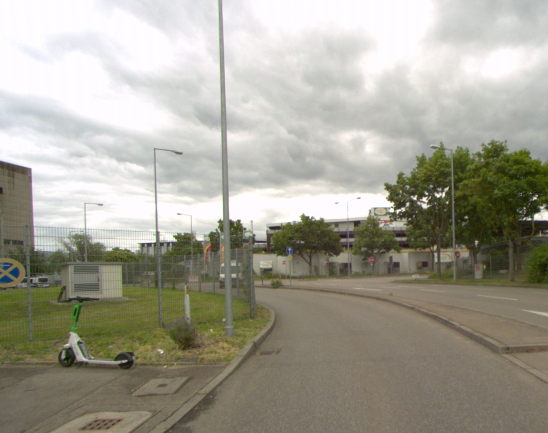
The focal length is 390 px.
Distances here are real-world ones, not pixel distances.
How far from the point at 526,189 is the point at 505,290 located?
681 cm

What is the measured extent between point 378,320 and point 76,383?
797 cm

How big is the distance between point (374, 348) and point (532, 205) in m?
21.2

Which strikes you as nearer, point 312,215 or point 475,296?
point 475,296

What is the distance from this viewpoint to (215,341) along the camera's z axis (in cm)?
896

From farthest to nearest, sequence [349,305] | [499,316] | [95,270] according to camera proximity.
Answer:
[95,270], [349,305], [499,316]

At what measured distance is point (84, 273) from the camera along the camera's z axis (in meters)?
20.3

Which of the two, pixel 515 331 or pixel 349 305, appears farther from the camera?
pixel 349 305

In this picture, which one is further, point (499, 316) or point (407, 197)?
point (407, 197)

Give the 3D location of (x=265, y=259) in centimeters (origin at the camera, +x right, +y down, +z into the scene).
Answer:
(-85, 784, 7274)

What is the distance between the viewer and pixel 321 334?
10135mm

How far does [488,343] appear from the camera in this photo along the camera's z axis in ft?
21.6

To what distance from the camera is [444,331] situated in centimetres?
884

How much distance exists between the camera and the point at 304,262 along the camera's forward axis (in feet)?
226

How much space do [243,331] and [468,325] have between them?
5.91 meters

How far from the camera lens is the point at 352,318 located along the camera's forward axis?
12554mm

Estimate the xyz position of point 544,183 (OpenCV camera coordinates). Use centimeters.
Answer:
(1741, -241, 2249)

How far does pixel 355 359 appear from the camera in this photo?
7018mm

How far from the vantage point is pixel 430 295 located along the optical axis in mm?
18786

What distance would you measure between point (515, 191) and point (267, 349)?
21.0 meters

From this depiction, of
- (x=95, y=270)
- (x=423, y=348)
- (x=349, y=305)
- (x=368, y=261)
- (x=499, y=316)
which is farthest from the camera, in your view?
(x=368, y=261)

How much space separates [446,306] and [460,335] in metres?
7.02

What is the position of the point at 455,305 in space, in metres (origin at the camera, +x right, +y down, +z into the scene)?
(7.28, 3.47, 14.32)
